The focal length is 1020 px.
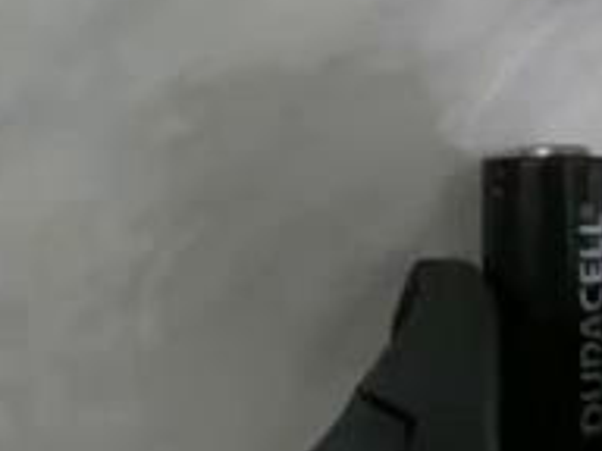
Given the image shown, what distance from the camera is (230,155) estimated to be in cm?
10.4

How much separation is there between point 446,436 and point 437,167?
0.132 feet

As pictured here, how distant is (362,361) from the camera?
0.106m

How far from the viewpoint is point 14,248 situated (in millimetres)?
105

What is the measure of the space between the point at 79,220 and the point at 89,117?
0.033 ft

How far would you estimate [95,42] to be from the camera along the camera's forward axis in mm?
104

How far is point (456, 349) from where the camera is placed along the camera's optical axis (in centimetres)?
8.4

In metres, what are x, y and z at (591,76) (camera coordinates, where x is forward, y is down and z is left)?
(0.104, -0.016, -0.030)

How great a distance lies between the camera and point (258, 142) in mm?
104

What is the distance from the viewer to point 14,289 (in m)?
0.105

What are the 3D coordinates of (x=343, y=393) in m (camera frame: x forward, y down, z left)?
(0.106, 0.017, -0.005)

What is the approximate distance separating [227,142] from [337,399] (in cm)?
2.8

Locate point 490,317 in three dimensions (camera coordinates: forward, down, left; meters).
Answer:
(0.091, 0.008, -0.017)

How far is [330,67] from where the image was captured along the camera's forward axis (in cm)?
10.4

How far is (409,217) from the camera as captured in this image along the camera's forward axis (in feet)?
0.343

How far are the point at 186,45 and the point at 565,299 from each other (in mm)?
45

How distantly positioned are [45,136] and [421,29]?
38 mm
